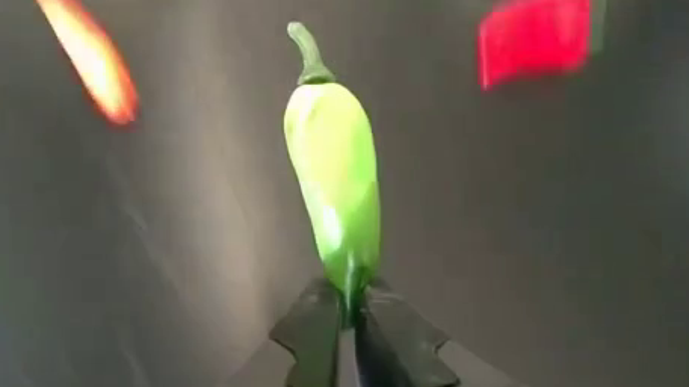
[request] Quick one: depth of the point at column 686, row 71? (Unit: centimeters)
[reply] 22.9
[request] Which of the two, the point at column 225, row 180 or the point at column 478, row 3, is further from the camera?
[reply] point at column 478, row 3
[request] From this vantage point, how far off is the point at column 23, row 183? (Unit: centimeters)
[reply] 15.1
[request] Camera distance of the point at column 123, row 50? (Unit: centimeters)
[reply] 17.9
[request] Between the point at column 225, row 180 and the point at column 23, row 183, how far is it? (Unit: centimeters)
[reply] 6.6
[request] Give me the range from the camera to the point at column 135, row 322. (Unit: centimeters)
[reply] 14.1
[request] If you measured straight from the point at column 478, row 3 to the point at column 123, row 50 with a ruler, what would you get? (Unit: centimeters)
[reply] 15.1
